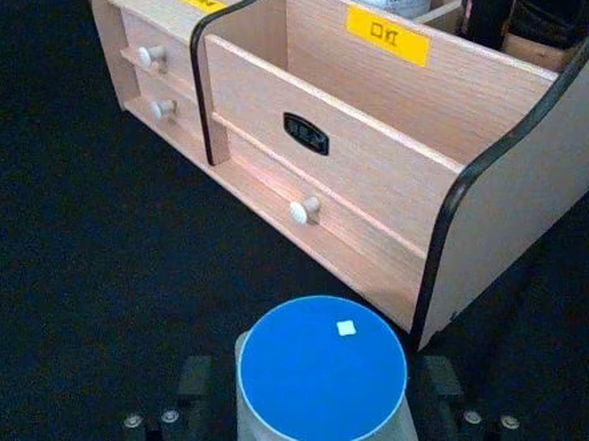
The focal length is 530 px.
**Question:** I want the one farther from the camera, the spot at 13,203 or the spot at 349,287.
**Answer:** spot at 13,203

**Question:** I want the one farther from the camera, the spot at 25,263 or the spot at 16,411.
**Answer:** spot at 25,263

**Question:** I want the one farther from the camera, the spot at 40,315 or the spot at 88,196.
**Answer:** spot at 88,196

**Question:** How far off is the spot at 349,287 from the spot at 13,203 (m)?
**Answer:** 0.209

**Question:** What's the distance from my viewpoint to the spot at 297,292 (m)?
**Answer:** 0.260

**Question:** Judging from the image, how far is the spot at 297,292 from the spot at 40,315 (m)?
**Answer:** 0.126

